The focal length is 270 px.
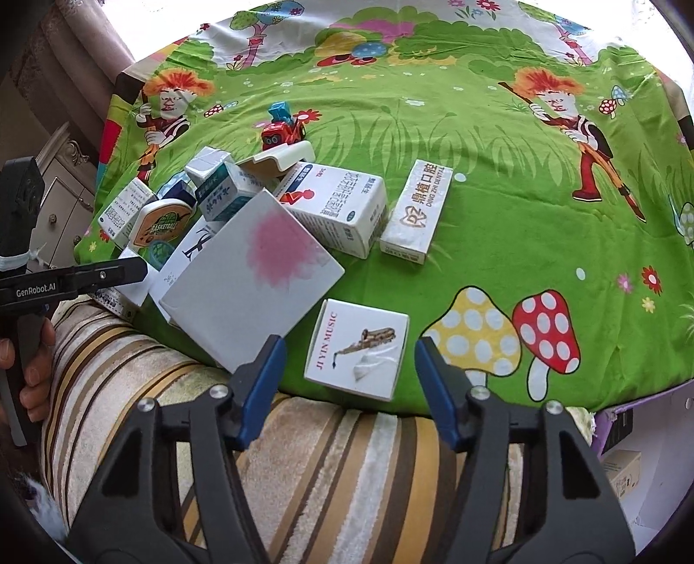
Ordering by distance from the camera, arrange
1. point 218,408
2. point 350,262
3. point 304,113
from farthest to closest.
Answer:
point 304,113 > point 350,262 > point 218,408

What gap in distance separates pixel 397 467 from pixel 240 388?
0.071 meters

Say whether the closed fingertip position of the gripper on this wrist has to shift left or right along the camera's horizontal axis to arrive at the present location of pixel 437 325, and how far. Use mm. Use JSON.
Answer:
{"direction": "right", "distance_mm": 50}

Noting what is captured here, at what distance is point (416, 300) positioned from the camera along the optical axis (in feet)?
0.523

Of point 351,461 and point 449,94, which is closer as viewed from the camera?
point 351,461

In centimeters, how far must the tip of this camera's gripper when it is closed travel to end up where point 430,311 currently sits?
5.5

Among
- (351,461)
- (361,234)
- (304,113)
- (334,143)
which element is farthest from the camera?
(304,113)

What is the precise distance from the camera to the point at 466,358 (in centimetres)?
13.9

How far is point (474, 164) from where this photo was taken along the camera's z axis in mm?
196

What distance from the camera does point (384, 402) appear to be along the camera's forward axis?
137 mm

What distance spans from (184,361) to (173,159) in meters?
0.287

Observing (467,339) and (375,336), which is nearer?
(375,336)

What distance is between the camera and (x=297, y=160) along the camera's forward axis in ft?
0.567

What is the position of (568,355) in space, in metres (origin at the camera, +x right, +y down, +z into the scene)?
(0.140, 0.055, 0.123)

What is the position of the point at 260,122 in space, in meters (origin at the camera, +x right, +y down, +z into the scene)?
(-0.113, -0.182, 0.282)

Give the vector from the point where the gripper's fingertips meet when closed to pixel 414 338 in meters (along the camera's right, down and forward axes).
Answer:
(0.036, 0.003, 0.021)

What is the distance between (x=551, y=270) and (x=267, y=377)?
7.28 inches

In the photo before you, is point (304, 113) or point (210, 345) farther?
point (304, 113)

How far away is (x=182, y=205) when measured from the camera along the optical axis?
0.194 m

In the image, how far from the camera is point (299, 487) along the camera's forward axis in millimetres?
78

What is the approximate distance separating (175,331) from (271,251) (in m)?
0.124

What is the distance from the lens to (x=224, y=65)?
344 millimetres

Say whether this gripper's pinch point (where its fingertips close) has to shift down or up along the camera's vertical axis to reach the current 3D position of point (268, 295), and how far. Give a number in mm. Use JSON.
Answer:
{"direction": "up", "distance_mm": 23}

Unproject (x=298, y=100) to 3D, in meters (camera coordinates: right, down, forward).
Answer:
(-0.068, -0.218, 0.290)

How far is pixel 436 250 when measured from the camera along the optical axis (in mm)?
170

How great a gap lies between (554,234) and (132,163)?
507 millimetres

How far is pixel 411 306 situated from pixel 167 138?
433mm
